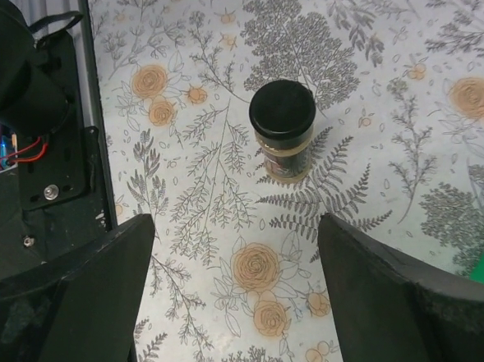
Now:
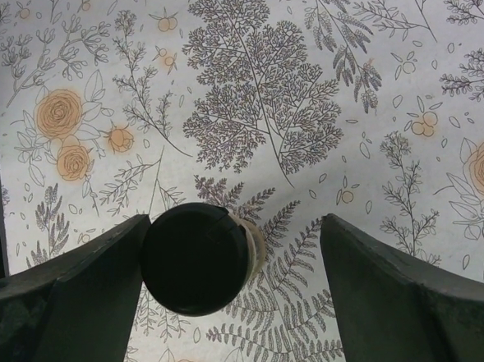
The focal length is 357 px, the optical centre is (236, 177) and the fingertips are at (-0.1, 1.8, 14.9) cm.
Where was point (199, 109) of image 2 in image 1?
[255, 72]
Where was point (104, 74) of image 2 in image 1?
[183, 53]
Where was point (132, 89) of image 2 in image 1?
[204, 61]
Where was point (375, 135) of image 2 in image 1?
[382, 81]
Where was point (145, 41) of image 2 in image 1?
[212, 30]
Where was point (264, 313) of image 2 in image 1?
[311, 204]
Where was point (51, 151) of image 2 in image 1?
[144, 107]
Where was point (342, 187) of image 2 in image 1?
[362, 116]
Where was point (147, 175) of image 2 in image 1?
[218, 117]
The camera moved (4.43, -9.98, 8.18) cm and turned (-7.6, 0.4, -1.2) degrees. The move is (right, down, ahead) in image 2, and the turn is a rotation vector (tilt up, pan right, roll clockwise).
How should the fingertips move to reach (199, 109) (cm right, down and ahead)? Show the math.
In image 1: (255, 72)
Lens distortion: small
With the camera's turn undone = (255, 72) rotated by (7.6, -0.4, 1.2) degrees = (256, 19)
Disparity in y = 19 - 109 = -90 px
Pixels from centre = 19 - 177 = -158 px
Depth = (focal length * move down - pixels from centre * move ahead) / disparity = (357 * (-9.98) - (-158) * 8.18) / (-90) = (-3562.86 - (-1292.44)) / (-90) = -2270.42 / (-90) = 25.2 cm
Right of the camera = (x - centre x) * depth / focal length = (199 - 236) * 25.2 / 357 = -2.6 cm
Down from the camera = (y - centre y) * depth / focal length = (109 - 177) * 25.2 / 357 = -4.8 cm
Offset = (right, down, depth) - fingertips = (-2.6, -4.8, 25.2) - (-0.1, 1.8, 14.9) = (-2.5, -6.6, 10.3) cm
Between the fingers? no
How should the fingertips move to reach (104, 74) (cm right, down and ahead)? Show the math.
In image 1: (183, 53)
Lens distortion: small
With the camera's turn undone = (183, 53) rotated by (7.6, -0.4, 1.2) degrees = (181, -4)
Disparity in y = -4 - 74 = -78 px
Pixels from centre = -4 - 177 = -181 px
Depth = (focal length * move down - pixels from centre * move ahead) / disparity = (357 * (-9.98) - (-181) * 8.18) / (-78) = (-3562.86 - (-1480.58)) / (-78) = -2082.28 / (-78) = 26.7 cm
Right of the camera = (x - centre x) * depth / focal length = (104 - 236) * 26.7 / 357 = -9.9 cm
Down from the camera = (y - centre y) * depth / focal length = (74 - 177) * 26.7 / 357 = -7.7 cm
Offset = (right, down, depth) - fingertips = (-9.9, -7.7, 26.7) - (-0.1, 1.8, 14.9) = (-9.8, -9.5, 11.8) cm
Between the fingers? no
